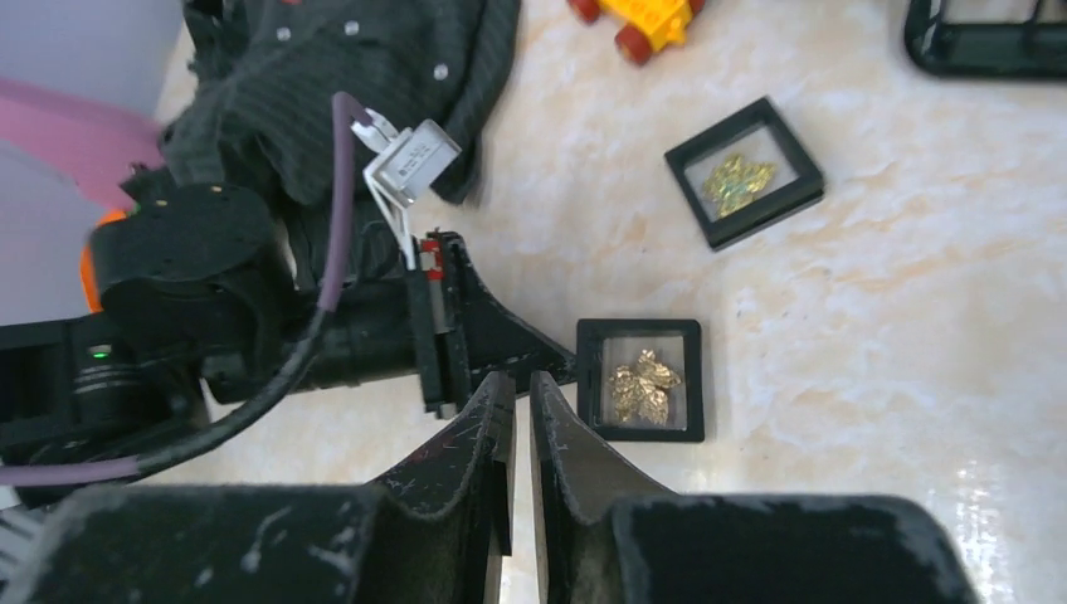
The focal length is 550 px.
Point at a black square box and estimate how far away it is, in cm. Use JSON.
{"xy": [754, 128], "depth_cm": 33.7}
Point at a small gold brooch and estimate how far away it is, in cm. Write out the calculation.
Location: (638, 383)
Edges: (642, 418), (647, 350)
Apparent size = √((647 − 642)² + (418 − 350)²) = 68 px
Actual size ≈ 4.1 cm
Depth = focal length × actual size ÷ apparent size = 550 × 4.1 ÷ 68 = 33.2 cm
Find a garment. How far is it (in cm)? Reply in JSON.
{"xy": [417, 55], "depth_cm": 44.1}
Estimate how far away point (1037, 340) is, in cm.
25.5
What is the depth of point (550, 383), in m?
0.130
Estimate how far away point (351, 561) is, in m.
0.034
